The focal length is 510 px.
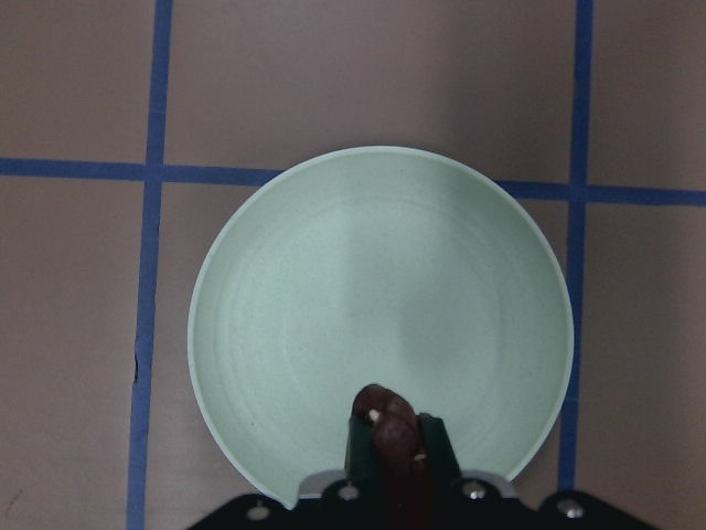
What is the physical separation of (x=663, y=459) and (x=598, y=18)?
25.7cm

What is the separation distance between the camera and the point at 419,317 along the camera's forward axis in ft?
0.944

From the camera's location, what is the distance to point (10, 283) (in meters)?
0.287

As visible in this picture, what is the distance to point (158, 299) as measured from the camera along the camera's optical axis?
288mm

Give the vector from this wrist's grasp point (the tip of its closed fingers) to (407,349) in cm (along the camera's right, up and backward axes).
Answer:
(1.6, 1.0, -12.7)

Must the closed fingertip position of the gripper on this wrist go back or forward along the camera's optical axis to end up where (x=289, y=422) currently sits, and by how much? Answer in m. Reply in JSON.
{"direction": "forward", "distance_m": 0.123}

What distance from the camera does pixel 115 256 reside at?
11.36 inches

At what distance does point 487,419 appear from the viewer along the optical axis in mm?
285

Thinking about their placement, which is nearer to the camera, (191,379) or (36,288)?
(191,379)

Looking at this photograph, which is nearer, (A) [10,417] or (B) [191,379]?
(B) [191,379]

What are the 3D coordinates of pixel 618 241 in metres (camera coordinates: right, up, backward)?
(0.150, 0.013, -0.293)

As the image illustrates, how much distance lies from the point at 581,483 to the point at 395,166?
208 millimetres

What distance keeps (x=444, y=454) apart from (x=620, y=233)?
0.216 meters

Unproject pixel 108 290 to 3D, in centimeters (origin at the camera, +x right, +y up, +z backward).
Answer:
(-14.1, -1.5, -28.8)

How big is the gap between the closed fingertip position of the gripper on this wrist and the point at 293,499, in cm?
12.9

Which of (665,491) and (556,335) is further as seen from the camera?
(665,491)

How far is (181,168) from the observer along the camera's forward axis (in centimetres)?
28.9

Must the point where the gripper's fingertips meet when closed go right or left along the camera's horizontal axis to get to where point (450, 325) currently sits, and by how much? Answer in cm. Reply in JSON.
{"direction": "right", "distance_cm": 4.1}

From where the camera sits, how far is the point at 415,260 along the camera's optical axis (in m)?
0.288

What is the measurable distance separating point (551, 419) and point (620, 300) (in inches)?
3.26

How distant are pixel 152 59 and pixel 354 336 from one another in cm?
19.5

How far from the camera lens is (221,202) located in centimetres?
28.9

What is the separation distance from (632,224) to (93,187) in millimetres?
309

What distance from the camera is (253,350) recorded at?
283mm

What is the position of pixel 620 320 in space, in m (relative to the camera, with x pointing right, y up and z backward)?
(0.151, -0.033, -0.292)
